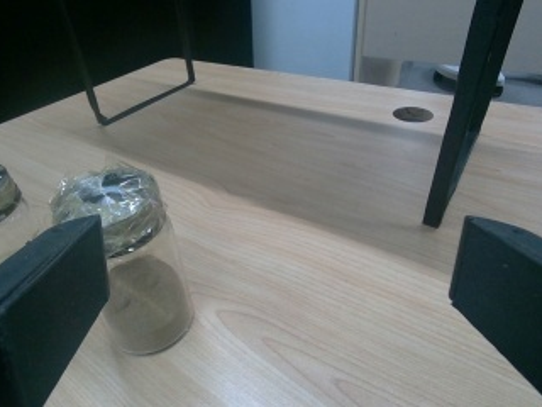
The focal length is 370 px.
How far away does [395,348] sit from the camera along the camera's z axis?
0.676 feet

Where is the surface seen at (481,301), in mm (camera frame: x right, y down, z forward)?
(48, 22, 88)

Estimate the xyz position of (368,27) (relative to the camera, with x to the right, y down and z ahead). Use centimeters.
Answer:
(43.5, -78.8, 168.4)

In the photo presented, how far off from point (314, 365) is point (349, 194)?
16.6 cm

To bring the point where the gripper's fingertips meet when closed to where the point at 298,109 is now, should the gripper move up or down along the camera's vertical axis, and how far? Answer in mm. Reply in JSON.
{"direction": "up", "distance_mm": 130}

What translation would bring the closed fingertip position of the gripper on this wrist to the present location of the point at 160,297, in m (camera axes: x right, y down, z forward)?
(-0.057, 0.041, 0.071)

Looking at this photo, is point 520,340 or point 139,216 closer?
point 520,340

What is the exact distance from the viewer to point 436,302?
0.23 metres

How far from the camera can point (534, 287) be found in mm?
74

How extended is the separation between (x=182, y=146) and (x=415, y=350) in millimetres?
320

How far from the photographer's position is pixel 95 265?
8.4cm

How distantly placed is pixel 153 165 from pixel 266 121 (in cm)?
15.3

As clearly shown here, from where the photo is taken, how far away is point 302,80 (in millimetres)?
577

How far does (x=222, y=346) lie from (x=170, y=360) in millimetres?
30

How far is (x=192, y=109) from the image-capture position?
0.52 metres

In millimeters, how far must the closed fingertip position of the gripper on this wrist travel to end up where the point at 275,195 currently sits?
220

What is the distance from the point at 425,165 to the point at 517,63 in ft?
4.61

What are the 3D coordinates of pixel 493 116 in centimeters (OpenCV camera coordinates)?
(25.2, -9.9, 43.4)

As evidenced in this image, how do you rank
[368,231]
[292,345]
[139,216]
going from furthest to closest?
1. [368,231]
2. [292,345]
3. [139,216]

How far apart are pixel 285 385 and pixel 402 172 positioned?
23.2 cm

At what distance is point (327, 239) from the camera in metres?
0.28

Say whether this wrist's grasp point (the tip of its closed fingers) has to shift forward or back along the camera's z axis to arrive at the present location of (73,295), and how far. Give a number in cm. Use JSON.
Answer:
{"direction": "back", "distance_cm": 3.9}

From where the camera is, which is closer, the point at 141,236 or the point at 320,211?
the point at 141,236

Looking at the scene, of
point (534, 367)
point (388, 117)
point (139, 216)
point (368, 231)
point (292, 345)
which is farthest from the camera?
point (388, 117)

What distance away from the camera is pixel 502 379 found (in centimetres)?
19.1

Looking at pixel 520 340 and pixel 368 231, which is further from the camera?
pixel 368 231

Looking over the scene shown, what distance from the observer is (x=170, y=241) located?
17.7cm
